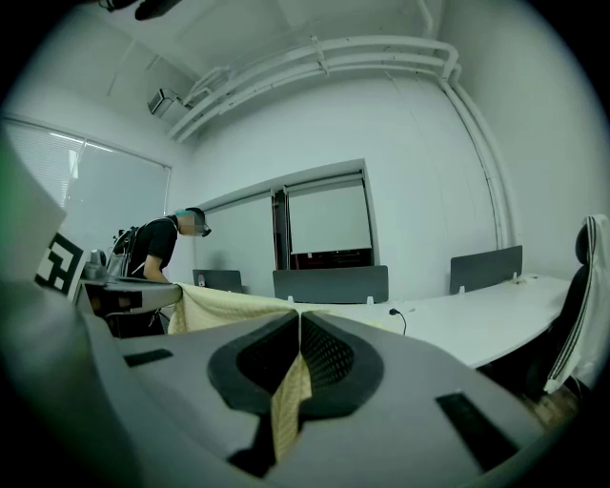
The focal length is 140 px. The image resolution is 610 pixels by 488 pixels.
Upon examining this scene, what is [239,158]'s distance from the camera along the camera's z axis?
1304 millimetres

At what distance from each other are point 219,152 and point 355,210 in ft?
5.45

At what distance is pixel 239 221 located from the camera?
1.42m

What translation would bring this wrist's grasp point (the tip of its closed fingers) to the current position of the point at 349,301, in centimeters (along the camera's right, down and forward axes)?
(30.1, 34.4, 76.9)

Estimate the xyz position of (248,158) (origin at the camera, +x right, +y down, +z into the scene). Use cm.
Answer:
(-55.2, -81.3, 126.6)

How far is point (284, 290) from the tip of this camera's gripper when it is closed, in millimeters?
974

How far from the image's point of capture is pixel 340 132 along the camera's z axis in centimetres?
98.5

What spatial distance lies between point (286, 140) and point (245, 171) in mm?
484

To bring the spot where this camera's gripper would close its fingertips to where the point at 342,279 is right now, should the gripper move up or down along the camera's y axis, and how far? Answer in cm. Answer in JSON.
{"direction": "down", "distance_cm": 19.7}

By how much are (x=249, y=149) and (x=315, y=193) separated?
2.760 ft

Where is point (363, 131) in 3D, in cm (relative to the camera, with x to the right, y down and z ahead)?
(46.7, -86.3, 92.7)

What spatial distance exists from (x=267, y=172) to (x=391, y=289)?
1.33 metres

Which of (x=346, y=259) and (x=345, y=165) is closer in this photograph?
(x=345, y=165)

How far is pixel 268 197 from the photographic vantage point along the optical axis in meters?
1.32

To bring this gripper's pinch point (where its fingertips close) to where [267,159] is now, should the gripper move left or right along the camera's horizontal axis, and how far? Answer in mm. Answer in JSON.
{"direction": "left", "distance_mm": 327}

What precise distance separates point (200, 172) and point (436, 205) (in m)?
2.45

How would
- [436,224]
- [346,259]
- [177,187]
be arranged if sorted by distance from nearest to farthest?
1. [436,224]
2. [346,259]
3. [177,187]

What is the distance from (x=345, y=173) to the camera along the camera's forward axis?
112.5 centimetres

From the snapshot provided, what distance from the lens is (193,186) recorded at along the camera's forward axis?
157.0 cm

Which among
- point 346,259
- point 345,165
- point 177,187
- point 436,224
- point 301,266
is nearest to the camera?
point 436,224

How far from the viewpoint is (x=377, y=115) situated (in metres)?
0.89

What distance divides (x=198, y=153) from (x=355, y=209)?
86.77 inches

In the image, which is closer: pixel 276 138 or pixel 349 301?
pixel 349 301

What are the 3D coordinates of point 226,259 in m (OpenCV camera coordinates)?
(-0.857, 0.209, 1.474)

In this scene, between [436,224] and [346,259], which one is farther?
[346,259]

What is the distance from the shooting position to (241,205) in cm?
142.5

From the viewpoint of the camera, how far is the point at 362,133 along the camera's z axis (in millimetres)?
929
